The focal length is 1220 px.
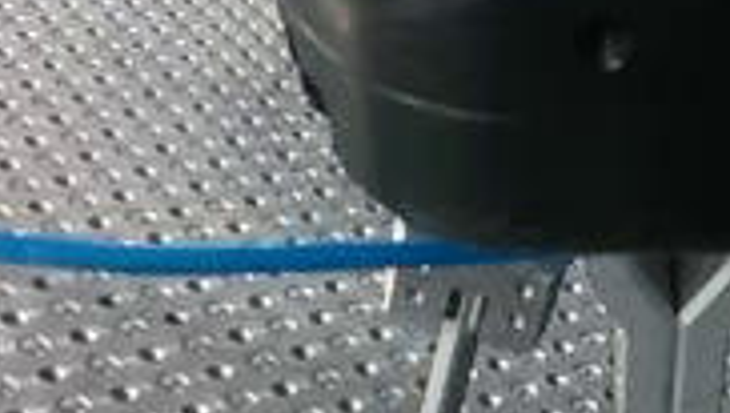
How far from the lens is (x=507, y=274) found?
218mm

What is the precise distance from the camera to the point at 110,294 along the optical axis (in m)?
0.399

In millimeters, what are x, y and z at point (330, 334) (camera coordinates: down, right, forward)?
(41, -11, 399)

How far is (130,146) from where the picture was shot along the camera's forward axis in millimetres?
482

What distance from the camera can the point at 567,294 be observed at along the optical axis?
1.453 ft

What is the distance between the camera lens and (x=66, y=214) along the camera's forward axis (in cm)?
43.4

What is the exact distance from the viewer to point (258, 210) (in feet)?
1.507

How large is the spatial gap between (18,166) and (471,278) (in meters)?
0.275

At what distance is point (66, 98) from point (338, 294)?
6.02 inches

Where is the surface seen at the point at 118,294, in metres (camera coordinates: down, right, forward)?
(0.028, -0.076, 0.400)

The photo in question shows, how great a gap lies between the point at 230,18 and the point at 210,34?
24mm

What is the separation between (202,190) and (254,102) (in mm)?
77

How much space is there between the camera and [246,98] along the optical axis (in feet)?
1.758

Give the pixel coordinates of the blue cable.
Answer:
[110,246]

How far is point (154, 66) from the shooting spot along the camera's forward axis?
544 mm
